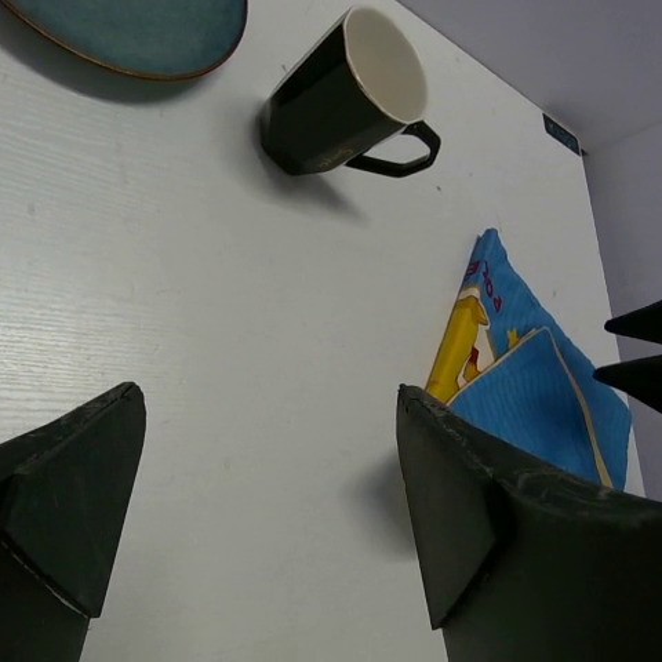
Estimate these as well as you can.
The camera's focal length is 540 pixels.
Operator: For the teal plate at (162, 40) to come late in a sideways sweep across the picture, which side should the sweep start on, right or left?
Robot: Right
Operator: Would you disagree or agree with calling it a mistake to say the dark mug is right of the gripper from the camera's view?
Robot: Disagree
